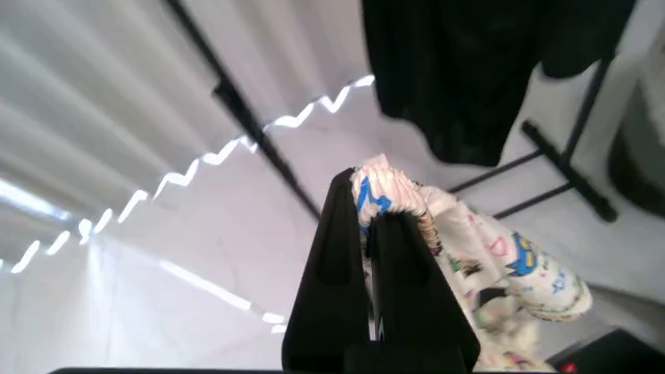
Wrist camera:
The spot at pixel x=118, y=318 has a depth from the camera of 123.9 cm.
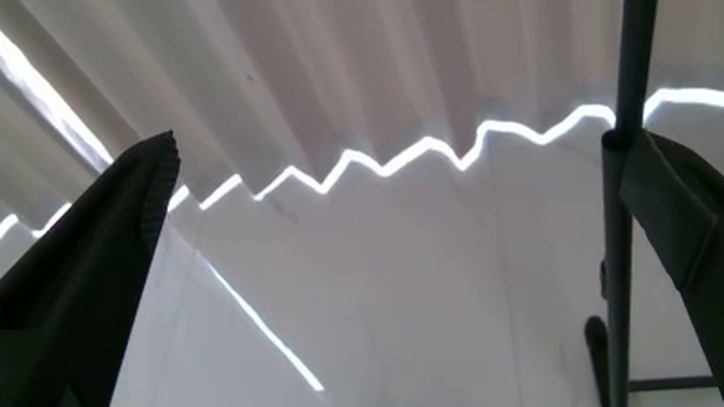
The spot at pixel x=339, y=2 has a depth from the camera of 114.4 cm.
